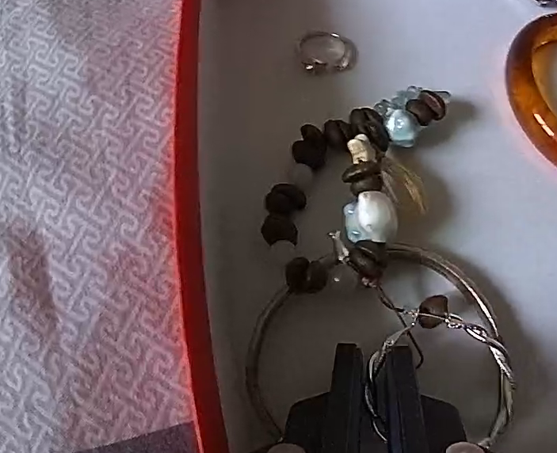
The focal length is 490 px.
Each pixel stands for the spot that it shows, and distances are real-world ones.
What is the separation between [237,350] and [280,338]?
0.037 feet

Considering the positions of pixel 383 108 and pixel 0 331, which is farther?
pixel 383 108

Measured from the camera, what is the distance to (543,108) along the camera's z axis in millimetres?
139

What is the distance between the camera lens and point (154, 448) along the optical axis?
0.360 feet

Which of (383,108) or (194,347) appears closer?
(194,347)

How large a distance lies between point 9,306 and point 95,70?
0.270 feet

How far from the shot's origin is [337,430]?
8.4 centimetres

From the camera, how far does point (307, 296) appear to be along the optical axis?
0.13 metres

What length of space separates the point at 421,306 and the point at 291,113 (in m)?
0.07

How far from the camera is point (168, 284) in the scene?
0.13 metres

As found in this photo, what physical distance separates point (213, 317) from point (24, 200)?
0.245 feet

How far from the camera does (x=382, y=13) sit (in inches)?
6.54

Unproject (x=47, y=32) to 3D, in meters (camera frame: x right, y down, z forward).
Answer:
(-0.092, -0.073, 0.164)

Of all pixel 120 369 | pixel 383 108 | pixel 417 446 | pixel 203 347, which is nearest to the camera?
pixel 417 446

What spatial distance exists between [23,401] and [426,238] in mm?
121

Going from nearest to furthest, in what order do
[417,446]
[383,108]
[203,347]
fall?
[417,446] < [203,347] < [383,108]

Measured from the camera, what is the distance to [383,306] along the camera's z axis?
125 millimetres

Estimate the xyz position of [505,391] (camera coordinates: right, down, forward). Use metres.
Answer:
(0.058, 0.044, 0.113)

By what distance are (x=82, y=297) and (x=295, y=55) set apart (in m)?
0.10

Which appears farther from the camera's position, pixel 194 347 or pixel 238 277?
pixel 238 277

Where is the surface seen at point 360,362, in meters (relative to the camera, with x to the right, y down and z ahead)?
(0.018, 0.032, 0.110)

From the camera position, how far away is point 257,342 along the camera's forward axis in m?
0.12

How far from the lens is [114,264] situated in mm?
129
